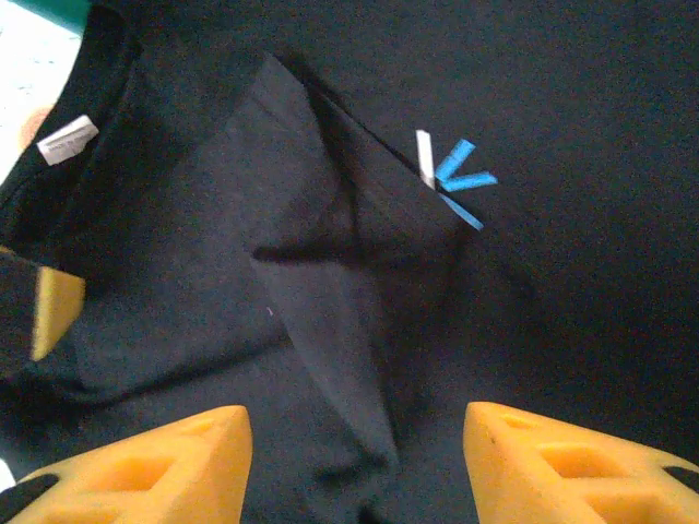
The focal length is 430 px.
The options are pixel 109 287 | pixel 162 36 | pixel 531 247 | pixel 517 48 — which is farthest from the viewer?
pixel 162 36

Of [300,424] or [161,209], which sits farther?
[161,209]

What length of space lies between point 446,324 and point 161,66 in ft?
0.718

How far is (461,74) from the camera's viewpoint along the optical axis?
0.193m

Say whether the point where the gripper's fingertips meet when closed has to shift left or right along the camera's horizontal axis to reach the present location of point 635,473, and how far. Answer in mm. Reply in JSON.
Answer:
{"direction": "right", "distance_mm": 40}

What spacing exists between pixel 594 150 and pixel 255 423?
0.179 m

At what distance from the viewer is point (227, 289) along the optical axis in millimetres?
202

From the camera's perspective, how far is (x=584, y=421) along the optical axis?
0.148m

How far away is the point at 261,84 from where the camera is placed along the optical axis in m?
0.225

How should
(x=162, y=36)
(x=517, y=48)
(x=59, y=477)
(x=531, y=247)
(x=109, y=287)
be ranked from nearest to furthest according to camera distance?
1. (x=59, y=477)
2. (x=531, y=247)
3. (x=517, y=48)
4. (x=109, y=287)
5. (x=162, y=36)

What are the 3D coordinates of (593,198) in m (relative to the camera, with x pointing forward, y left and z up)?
(0.165, -0.094, 0.025)

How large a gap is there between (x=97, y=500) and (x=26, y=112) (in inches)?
12.23

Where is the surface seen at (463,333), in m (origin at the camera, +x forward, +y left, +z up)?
(0.166, -0.043, -0.028)

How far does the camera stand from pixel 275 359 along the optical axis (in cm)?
18.3

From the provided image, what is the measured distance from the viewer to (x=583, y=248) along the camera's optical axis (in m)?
0.161

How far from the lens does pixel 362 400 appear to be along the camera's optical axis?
163mm

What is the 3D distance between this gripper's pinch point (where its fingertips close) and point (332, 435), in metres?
0.085

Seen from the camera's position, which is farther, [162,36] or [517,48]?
[162,36]

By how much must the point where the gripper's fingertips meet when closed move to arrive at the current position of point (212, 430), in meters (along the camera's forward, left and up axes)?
(-0.016, 0.027, 0.005)

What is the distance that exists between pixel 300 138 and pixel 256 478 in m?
0.155

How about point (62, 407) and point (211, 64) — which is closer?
point (62, 407)

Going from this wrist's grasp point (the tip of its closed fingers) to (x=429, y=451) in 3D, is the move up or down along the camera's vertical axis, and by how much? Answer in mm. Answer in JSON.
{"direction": "down", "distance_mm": 36}

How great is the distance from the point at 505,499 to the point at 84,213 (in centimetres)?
24.7

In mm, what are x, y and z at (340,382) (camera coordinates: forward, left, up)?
(166, 5, -47)

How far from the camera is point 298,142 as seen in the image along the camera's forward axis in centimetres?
21.0

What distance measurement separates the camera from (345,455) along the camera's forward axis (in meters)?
0.168

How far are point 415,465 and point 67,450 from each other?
0.525 ft
